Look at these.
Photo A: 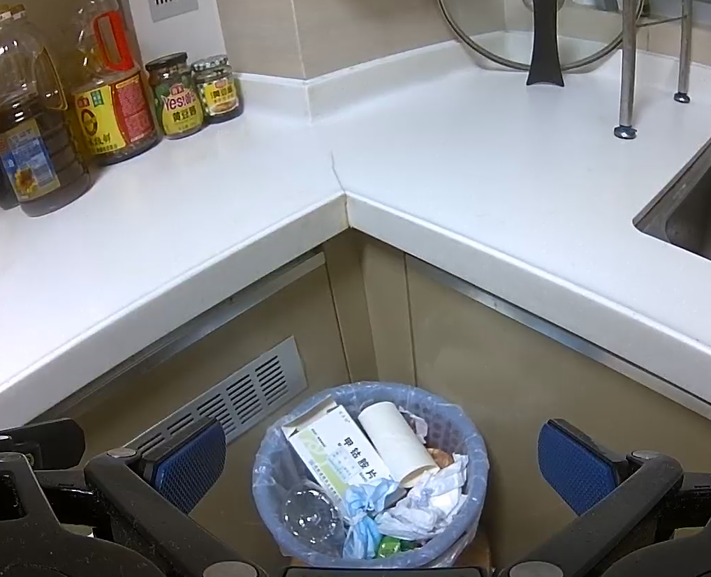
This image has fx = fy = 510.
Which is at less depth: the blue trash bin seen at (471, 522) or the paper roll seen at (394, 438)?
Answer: the blue trash bin
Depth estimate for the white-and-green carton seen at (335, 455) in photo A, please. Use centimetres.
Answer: 52.7 centimetres
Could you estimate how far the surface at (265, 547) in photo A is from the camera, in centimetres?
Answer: 62.8 centimetres
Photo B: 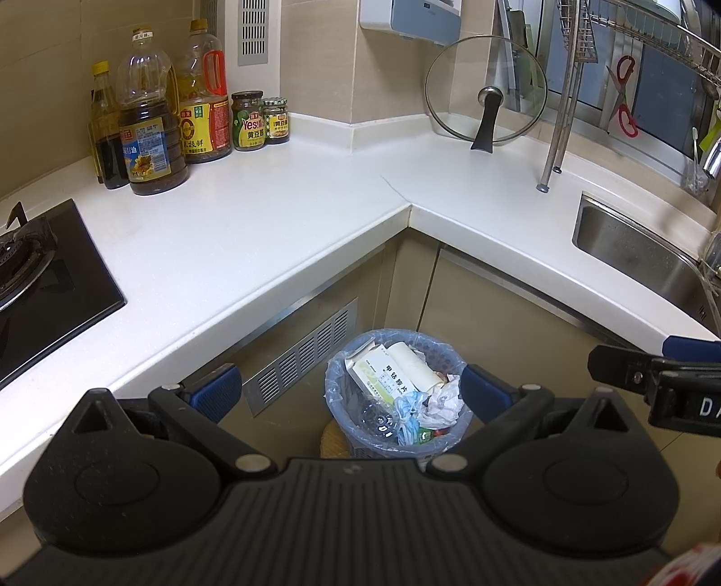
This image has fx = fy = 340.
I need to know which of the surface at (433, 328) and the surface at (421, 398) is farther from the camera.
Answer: the surface at (433, 328)
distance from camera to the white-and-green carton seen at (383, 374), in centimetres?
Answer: 52.2 centimetres
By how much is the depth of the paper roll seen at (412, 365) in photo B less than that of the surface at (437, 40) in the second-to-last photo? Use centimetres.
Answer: 22.5 centimetres
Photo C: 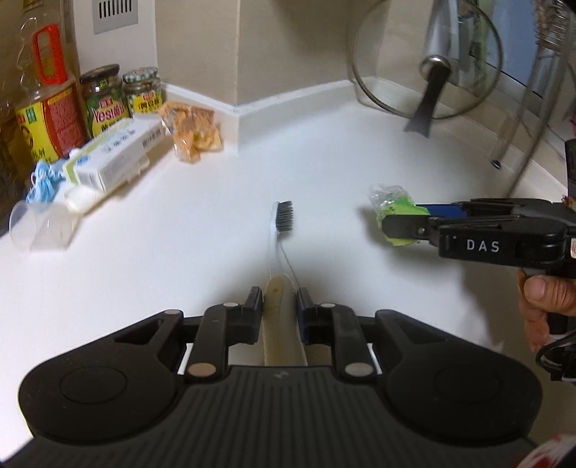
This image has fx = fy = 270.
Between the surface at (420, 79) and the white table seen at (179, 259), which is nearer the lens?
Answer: the white table seen at (179, 259)
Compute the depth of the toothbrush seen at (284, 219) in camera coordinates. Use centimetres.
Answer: 24.6 centimetres
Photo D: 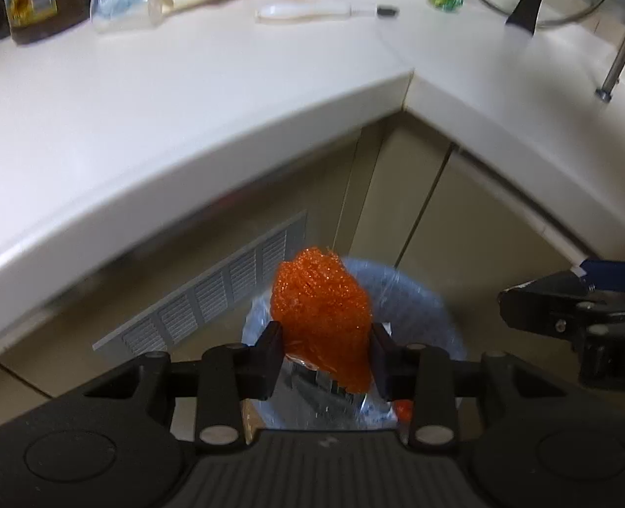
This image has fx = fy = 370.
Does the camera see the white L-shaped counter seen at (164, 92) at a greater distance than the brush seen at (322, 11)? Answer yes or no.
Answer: no
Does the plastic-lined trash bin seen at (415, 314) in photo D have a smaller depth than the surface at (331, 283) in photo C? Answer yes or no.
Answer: no
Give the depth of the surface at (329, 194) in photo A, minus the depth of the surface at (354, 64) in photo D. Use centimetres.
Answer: 23.4 centimetres
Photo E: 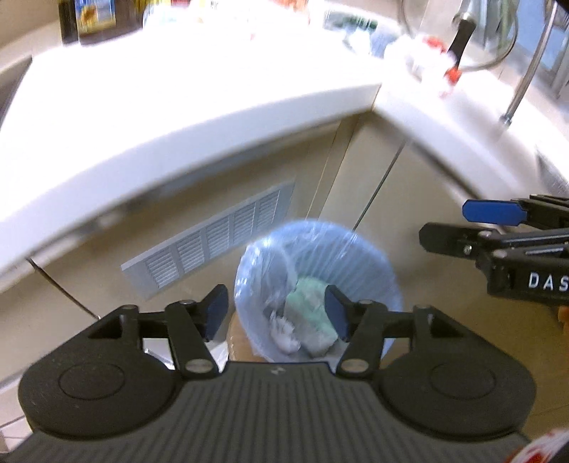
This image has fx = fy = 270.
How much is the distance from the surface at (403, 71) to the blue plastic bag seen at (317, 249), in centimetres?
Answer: 31.9 centimetres
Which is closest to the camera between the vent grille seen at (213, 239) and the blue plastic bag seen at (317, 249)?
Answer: the vent grille
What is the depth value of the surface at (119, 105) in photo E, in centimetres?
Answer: 15.3 centimetres
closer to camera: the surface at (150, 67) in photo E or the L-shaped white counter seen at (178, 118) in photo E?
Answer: the L-shaped white counter seen at (178, 118) in photo E
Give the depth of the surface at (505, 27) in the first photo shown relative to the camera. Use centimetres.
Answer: 86.8 centimetres
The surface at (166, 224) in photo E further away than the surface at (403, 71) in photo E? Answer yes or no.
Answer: no
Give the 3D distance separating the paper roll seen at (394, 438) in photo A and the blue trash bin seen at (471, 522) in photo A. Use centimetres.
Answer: 12.9 centimetres
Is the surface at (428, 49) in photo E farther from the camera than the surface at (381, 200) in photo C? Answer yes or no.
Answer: yes
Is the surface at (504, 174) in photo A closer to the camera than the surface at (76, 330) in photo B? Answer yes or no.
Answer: no
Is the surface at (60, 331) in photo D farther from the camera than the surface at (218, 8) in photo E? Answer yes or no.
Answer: no
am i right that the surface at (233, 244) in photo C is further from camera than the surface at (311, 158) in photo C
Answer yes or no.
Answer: no
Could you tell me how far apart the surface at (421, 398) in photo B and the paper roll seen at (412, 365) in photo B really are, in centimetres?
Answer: 6.8 centimetres
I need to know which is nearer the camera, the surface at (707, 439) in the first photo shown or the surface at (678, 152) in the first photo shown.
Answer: the surface at (707, 439) in the first photo shown
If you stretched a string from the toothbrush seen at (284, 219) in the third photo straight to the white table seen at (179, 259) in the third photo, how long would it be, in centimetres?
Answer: 10.0 centimetres
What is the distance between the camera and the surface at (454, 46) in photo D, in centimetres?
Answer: 32.6 centimetres
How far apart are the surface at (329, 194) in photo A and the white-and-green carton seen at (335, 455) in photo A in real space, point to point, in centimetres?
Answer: 26.6 centimetres
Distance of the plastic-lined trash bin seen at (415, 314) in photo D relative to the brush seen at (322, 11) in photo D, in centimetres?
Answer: 36.4 centimetres
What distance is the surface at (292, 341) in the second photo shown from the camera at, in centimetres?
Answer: 42.2 centimetres
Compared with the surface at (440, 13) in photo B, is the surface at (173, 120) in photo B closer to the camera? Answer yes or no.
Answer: yes
